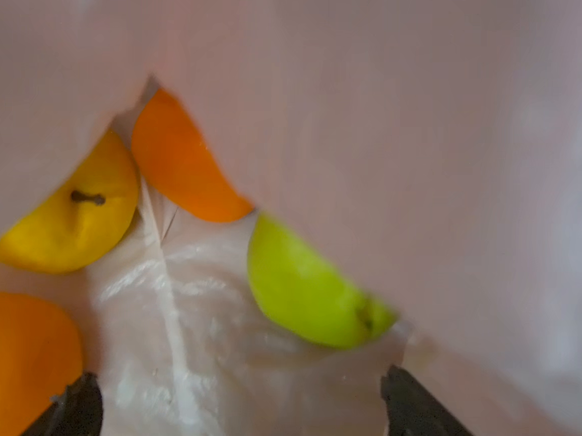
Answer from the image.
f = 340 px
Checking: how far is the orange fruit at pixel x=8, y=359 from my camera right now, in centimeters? 13.1 cm
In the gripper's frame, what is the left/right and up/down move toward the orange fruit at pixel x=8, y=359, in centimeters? Left: 9.0 cm, down: 2.5 cm
